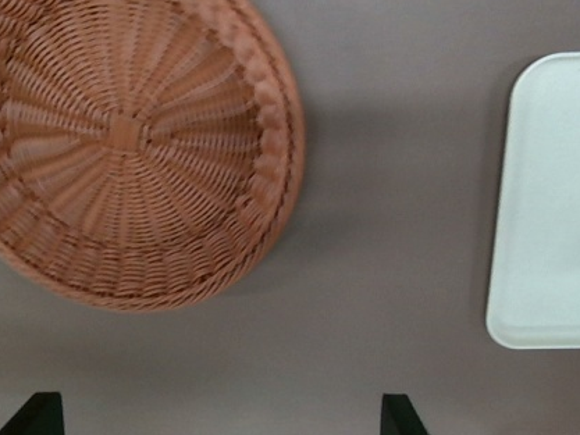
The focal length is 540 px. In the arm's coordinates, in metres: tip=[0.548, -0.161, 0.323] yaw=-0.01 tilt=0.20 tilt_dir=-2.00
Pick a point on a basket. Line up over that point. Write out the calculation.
Basket: at (116, 113)
Going straight down, the gripper lands at: (276, 177)
Offset right in the picture ≈ -0.134 m
Offset up in the picture ≈ 0.045 m
Picture right, in the arm's axes = (cos(yaw), sin(yaw)) = (cos(-0.01), sin(-0.01)) = (1.000, -0.010)
Picture up, in the arm's axes = (-sin(yaw), cos(yaw)) = (0.010, 1.000)
Move = offset right · picture right + offset up · picture up = -0.134 · (1.000, -0.010) + 0.045 · (0.010, 1.000) = (-0.134, 0.046) m
New position = tip + move = (0.548, -0.161) + (-0.134, 0.046) = (0.414, -0.115) m
Distance to move = √((-0.134)² + 0.046²) = 0.142 m
Lined up before moving (within 0.02 m)? 0.142 ≥ 0.02, so no
